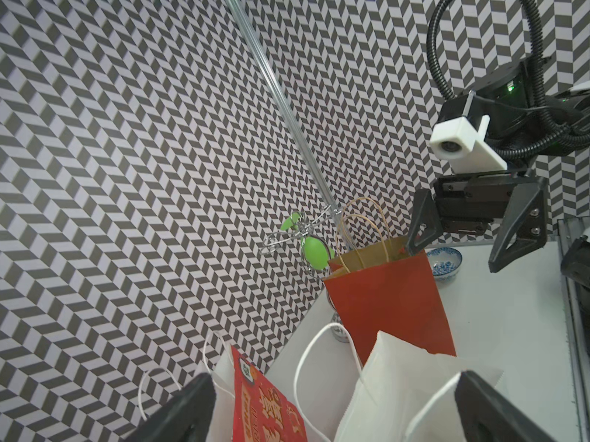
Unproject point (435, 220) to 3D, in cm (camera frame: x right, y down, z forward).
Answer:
(17.9, -0.1, 29.6)

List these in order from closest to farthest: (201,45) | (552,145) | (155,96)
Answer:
(552,145)
(155,96)
(201,45)

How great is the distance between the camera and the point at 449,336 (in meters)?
0.443

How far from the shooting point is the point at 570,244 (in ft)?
1.718

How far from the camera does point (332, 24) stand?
2.323 feet

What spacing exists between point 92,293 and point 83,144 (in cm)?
26.7

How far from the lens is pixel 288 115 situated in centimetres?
90.5

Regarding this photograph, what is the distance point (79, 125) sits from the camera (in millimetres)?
542

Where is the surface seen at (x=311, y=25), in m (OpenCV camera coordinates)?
(0.053, -0.521, 0.746)

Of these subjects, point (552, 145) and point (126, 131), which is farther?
point (126, 131)

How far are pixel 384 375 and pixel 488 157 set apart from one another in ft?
0.898

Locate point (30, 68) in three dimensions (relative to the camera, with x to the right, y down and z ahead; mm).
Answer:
(-455, -245, 514)

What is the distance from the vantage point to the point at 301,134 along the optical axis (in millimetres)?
939

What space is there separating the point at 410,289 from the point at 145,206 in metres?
0.579

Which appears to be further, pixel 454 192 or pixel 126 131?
pixel 126 131

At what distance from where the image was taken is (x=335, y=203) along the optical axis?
3.382 feet

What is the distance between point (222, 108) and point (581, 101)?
736 millimetres

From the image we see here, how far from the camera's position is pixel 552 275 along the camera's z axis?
1.616 ft

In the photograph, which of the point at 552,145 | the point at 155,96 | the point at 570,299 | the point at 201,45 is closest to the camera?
the point at 552,145

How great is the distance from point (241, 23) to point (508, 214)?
89.3 centimetres

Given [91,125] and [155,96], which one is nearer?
[91,125]

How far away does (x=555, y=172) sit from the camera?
21.66 inches

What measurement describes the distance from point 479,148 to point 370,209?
732 millimetres
